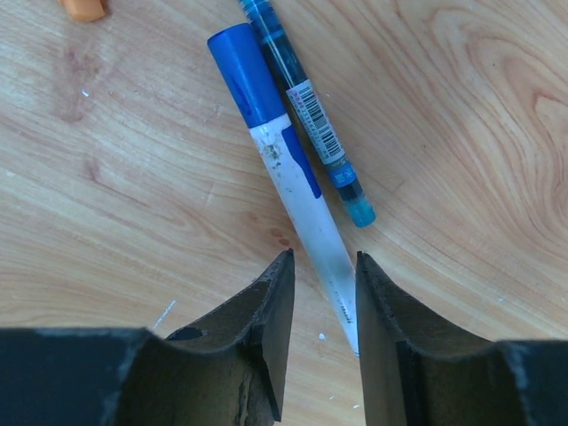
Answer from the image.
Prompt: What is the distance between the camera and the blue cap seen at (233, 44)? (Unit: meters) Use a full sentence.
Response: The distance between the lens and the blue cap seen at (233, 44) is 0.121 m.

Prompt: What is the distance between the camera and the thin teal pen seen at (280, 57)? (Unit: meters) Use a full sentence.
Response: The distance between the lens and the thin teal pen seen at (280, 57) is 0.128 m.

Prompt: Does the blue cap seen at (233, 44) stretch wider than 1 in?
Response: no

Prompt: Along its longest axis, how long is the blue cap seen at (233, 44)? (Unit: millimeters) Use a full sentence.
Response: At its longest, the blue cap seen at (233, 44) measures roughly 31 mm.

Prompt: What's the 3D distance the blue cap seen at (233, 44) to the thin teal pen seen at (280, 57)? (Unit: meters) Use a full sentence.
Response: The direct distance between the blue cap seen at (233, 44) and the thin teal pen seen at (280, 57) works out to 0.016 m.

